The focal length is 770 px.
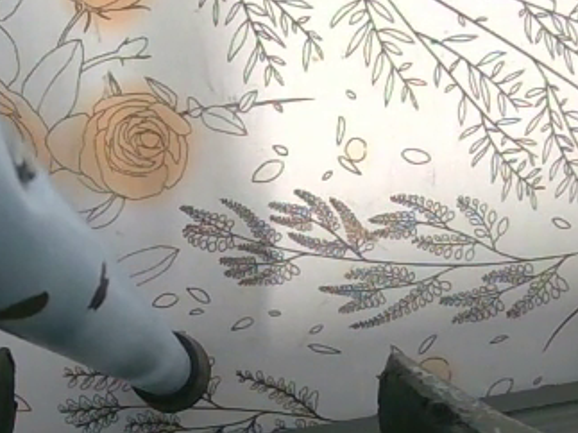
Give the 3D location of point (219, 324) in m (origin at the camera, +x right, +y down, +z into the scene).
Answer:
(-0.019, 0.028, 0.199)

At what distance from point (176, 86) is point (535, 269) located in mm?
111

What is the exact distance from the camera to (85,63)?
0.591ft

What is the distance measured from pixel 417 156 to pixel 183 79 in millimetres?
64

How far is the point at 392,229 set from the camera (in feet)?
0.680

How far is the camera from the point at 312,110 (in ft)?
0.644

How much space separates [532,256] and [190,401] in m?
0.102

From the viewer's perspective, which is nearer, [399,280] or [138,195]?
[138,195]

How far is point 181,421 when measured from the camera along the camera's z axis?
201 mm

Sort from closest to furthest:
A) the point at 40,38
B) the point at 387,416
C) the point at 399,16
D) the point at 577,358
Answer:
the point at 387,416 < the point at 40,38 < the point at 399,16 < the point at 577,358

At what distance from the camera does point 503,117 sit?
21.0 cm

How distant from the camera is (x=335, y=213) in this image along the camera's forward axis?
0.664 feet

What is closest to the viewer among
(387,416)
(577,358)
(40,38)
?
(387,416)

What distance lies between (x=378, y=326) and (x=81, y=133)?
0.094 metres

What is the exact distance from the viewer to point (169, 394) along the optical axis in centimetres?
19.8

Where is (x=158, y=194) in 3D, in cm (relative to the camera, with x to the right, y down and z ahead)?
(-3.3, -0.5, 19.0)

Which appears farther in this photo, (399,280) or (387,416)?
(399,280)

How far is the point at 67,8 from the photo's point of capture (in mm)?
177

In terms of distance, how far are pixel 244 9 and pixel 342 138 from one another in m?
0.040

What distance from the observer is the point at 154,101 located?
0.610 ft

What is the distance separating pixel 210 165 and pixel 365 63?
0.046 m

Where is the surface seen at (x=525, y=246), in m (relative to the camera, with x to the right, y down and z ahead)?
(0.064, 0.008, 0.218)

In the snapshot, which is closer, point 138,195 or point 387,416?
point 387,416
